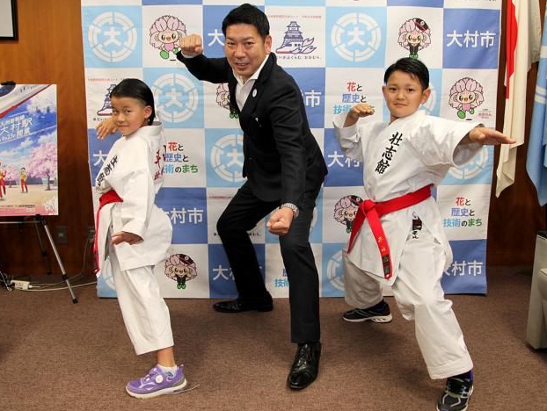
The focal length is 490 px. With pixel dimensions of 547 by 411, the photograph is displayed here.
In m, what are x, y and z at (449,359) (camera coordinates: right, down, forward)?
(0.63, 0.55, 1.75)

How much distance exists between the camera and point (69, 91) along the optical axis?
125 inches

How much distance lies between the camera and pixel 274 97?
77.0 inches

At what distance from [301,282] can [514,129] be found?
1.73 m

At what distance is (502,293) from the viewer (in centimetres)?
295

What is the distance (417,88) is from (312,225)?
1155 millimetres

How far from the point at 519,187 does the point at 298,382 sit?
2325 mm

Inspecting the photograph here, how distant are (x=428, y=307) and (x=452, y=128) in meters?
0.65

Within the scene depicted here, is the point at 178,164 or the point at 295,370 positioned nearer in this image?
the point at 295,370

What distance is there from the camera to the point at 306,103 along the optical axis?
9.03 ft

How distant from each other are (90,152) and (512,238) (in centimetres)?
285

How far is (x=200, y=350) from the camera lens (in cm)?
226

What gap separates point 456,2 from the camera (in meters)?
2.69

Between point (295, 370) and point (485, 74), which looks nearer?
point (295, 370)

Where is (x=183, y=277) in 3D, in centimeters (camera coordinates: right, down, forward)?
(-53, 42, 291)

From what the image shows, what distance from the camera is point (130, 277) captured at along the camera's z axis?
6.08 ft

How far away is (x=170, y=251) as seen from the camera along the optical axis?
288cm

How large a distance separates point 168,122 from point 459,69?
1677 millimetres

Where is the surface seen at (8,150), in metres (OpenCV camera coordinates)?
(-1.52, -0.32, 2.81)

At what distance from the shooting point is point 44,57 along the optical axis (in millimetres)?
3149

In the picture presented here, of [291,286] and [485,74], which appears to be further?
[485,74]
